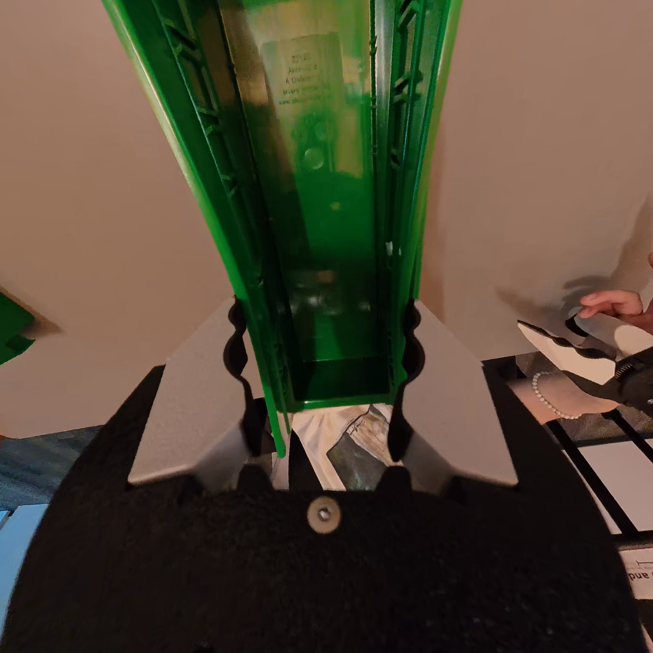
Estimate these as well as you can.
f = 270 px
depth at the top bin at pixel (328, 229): 18 cm
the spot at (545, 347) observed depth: 25 cm
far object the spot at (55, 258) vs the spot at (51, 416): The spot at (51, 416)
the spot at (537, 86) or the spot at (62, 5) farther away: The spot at (537, 86)
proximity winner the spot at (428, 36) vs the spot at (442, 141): The spot at (428, 36)
